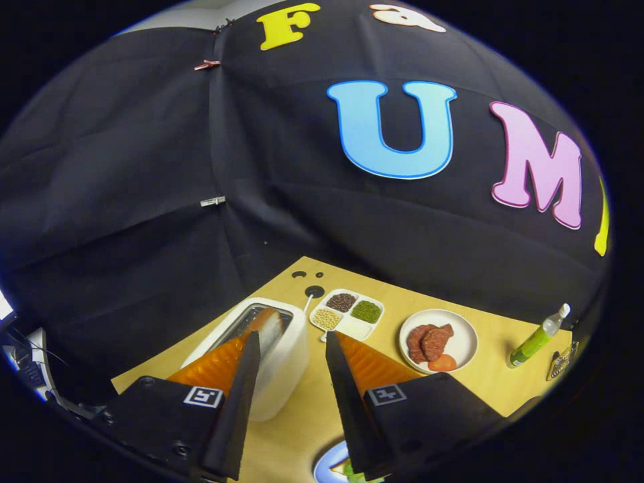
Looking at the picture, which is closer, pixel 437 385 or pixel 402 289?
pixel 437 385

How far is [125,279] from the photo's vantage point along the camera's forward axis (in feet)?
1.600

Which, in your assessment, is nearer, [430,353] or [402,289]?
[430,353]

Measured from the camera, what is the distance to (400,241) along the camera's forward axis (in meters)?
0.586

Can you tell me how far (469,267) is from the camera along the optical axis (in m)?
0.501

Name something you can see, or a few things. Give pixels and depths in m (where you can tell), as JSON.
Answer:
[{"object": "counter", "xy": [467, 379]}, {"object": "toaster", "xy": [279, 362], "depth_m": 0.229}]

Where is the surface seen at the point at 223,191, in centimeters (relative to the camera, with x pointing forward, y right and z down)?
(76.0, -36.9, -22.4)

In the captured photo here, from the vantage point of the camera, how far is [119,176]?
414mm

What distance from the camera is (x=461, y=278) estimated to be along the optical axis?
52.6 cm

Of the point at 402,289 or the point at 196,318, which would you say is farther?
the point at 196,318

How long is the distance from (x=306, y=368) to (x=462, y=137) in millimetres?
665

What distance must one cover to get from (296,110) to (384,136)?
281mm

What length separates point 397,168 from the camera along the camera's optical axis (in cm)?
50.0

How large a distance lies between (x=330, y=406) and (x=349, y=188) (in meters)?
0.593

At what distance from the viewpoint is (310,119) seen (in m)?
0.544

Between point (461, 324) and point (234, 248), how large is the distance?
86.3cm

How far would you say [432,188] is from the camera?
47.9 centimetres

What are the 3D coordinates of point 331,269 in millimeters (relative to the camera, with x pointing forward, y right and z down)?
(693, 32, 101)
